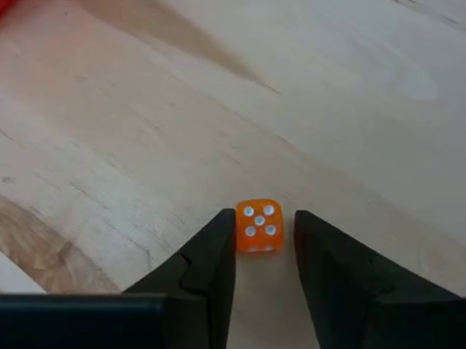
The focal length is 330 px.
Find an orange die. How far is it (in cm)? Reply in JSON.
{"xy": [258, 226], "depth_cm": 9.9}
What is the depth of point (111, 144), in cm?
11.3
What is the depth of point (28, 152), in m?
0.112
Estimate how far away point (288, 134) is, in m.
0.114
